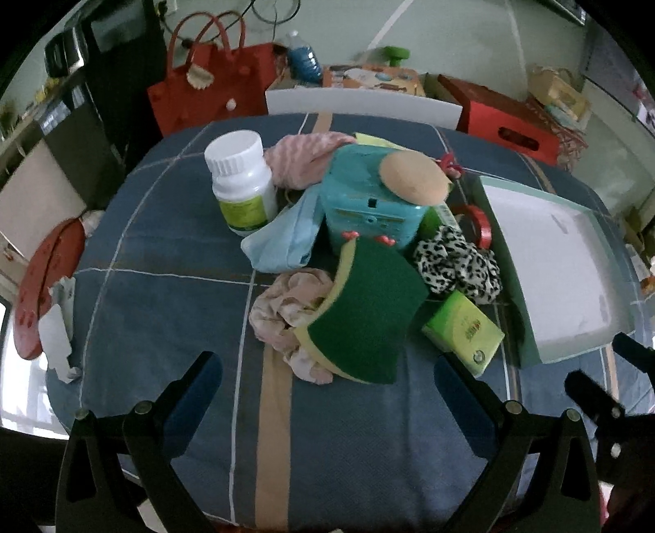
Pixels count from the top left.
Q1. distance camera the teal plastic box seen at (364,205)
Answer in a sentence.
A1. The photo places the teal plastic box seen at (364,205) at a depth of 0.165 metres.

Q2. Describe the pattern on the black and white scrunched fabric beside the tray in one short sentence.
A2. It has an irregular spotted pattern, much like an animal print.

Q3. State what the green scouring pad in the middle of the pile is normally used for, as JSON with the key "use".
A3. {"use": "scrubbing dishes and surfaces"}

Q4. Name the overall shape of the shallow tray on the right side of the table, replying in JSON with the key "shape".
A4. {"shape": "rectangular"}

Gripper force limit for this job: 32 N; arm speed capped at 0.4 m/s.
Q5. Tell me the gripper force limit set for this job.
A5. 32 N

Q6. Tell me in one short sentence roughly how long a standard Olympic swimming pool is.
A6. A standard Olympic swimming pool is 50 metres long.

